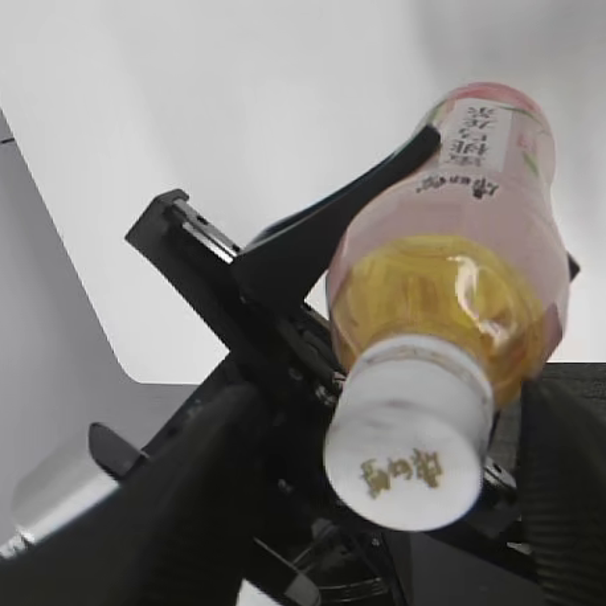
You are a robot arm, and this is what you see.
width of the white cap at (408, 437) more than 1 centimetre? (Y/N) Y
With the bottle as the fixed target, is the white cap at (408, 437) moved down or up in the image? Up
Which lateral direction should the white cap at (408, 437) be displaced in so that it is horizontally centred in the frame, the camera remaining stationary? Left
